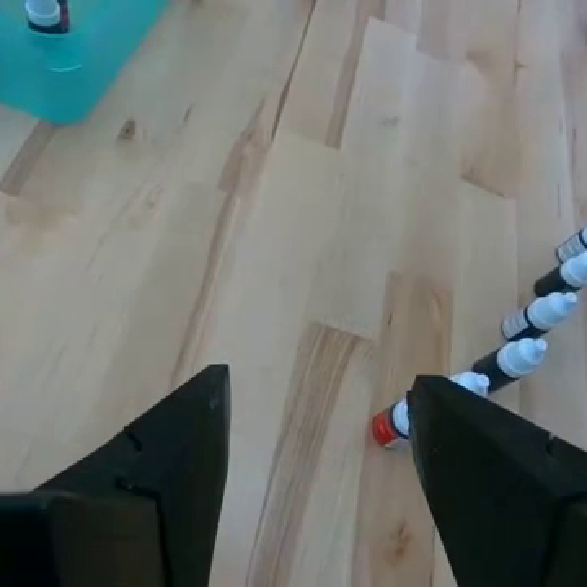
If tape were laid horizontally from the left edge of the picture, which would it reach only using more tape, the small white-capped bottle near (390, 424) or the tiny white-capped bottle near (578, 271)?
the tiny white-capped bottle

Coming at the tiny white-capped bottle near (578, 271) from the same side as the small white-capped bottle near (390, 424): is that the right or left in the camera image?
left

